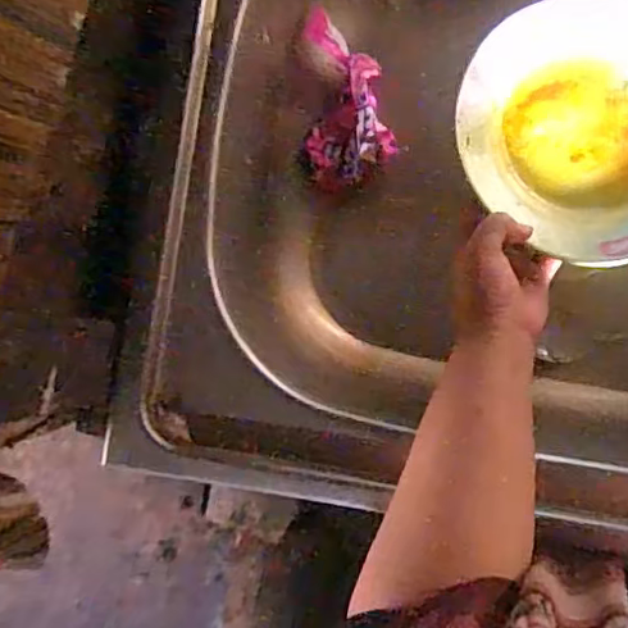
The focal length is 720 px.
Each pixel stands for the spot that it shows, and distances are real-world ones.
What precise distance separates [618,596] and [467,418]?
13.6 centimetres

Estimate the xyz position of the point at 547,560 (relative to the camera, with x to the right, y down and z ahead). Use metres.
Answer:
(0.143, 0.149, 0.434)

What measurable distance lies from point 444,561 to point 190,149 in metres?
0.315

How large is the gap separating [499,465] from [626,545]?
0.103m

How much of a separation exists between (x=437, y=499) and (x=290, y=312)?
218mm

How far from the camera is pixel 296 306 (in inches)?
23.88

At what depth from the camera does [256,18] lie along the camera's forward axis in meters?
0.517

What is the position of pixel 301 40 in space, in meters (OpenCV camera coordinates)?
(-0.009, -0.222, 0.570)

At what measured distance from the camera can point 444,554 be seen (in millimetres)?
423

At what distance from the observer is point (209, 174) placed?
1.710 feet

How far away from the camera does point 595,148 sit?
51.5cm

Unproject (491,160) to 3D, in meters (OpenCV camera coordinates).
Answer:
(0.133, -0.115, 0.512)

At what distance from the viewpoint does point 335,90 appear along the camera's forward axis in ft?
1.969

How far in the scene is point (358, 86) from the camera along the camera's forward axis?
23.18 inches

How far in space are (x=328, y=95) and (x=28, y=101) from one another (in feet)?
0.843

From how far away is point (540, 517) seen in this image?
457 millimetres

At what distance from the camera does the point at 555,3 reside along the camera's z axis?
561 mm
